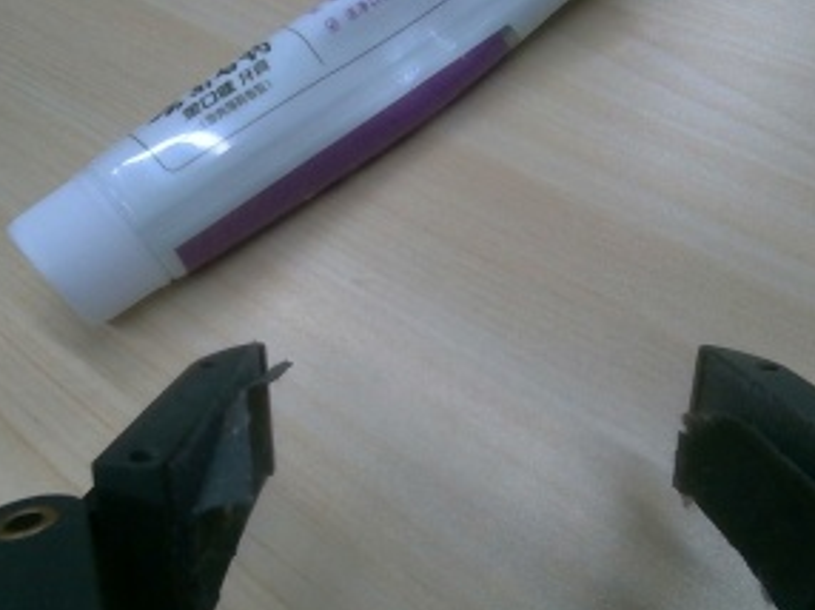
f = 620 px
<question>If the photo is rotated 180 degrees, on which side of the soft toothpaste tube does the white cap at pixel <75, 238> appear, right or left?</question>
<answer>Right.</answer>
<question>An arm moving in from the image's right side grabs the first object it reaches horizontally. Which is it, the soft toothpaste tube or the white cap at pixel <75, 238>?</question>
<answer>The soft toothpaste tube.</answer>
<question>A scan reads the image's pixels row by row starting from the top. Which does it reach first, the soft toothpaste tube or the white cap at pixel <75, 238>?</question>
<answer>The soft toothpaste tube.</answer>
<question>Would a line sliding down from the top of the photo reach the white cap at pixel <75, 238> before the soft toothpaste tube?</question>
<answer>No.</answer>
